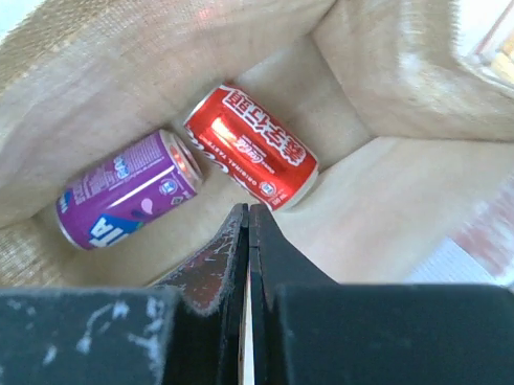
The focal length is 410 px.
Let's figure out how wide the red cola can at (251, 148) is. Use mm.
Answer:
59 mm
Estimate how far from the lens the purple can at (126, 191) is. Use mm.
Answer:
323 mm
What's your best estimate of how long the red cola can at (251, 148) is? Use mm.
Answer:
114 mm
